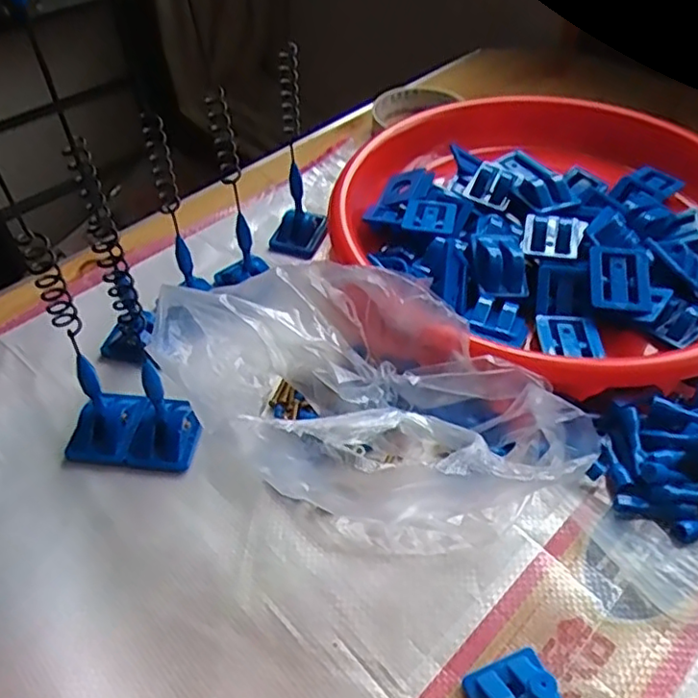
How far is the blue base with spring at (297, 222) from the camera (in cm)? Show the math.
Opposite edges: (296, 43), (285, 255)
Actual size ≈ 14.0 cm
Apparent size = √((296 − 285)² + (255 − 43)²) = 212 px
Focal length ≈ 630 px
Depth = focal length × actual size / apparent size = 630 × 14.0 / 212 = 41.6 cm
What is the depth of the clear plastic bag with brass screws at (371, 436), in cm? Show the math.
Opposite edges: (164, 285), (486, 539)
Actual size ≈ 21.2 cm
Apparent size = √((486 − 164)² + (539 − 285)²) = 410 px
Depth = focal length × actual size / apparent size = 630 × 21.2 / 410 = 32.6 cm
